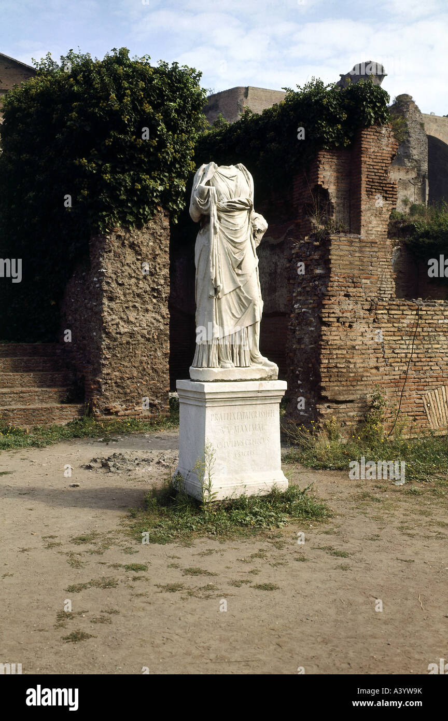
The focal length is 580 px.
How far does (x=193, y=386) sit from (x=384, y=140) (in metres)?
10.3

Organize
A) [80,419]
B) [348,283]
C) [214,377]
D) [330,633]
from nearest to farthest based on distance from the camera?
1. [330,633]
2. [214,377]
3. [348,283]
4. [80,419]

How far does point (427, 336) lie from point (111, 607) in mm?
7574

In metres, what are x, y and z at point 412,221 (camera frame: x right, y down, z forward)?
(6.37, -4.69, 19.69)

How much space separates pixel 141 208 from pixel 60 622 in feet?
30.1

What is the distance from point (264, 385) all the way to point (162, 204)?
23.4 feet

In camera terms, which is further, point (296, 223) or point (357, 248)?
point (296, 223)

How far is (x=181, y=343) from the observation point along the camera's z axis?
17.2 meters

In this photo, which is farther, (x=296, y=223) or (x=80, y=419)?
(x=296, y=223)

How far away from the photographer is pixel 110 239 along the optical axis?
37.1ft

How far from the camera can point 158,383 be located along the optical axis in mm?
11922

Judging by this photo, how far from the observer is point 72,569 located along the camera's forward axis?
4.45 meters

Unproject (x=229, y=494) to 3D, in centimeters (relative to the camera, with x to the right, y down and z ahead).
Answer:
(6, 130, 566)

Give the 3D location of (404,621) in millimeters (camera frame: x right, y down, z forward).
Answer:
(1133, 1634, 3652)

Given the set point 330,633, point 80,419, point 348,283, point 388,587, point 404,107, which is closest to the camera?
point 330,633

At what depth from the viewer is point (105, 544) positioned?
5.01 metres

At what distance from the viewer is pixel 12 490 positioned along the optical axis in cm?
682

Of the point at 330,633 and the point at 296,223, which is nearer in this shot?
the point at 330,633

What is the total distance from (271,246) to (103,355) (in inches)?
244

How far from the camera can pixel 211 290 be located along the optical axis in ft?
19.6

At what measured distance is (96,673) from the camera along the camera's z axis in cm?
297

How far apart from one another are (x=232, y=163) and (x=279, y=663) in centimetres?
1378

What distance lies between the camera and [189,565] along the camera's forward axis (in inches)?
179
